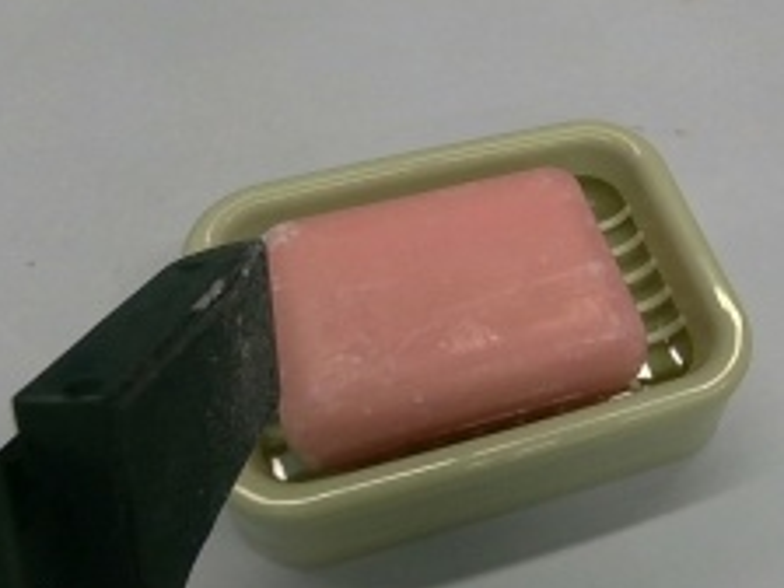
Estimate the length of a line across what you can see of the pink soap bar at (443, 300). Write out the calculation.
Actual size ≈ 5.4 cm
Edges: (416, 193), (476, 431)
Size in the image = sqrt((476 - 416)^2 + (431 - 193)^2) = 245 px
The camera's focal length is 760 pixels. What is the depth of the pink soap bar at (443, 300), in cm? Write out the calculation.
Distance from the camera = focal length * actual size / size in the image = 760 * 5.4 / 245 = 16.8 cm
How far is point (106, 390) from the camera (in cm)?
6.3
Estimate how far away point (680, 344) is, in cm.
18.3
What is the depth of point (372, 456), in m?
0.154
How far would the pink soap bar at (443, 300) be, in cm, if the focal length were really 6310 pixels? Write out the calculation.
Distance from the camera = focal length * actual size / size in the image = 6310 * 5.4 / 245 = 139.1 cm
